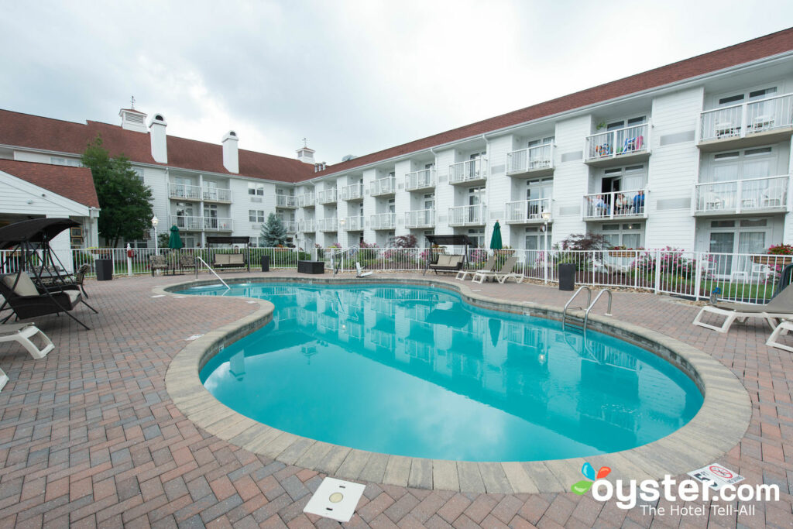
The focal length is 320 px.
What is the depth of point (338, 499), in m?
1.807
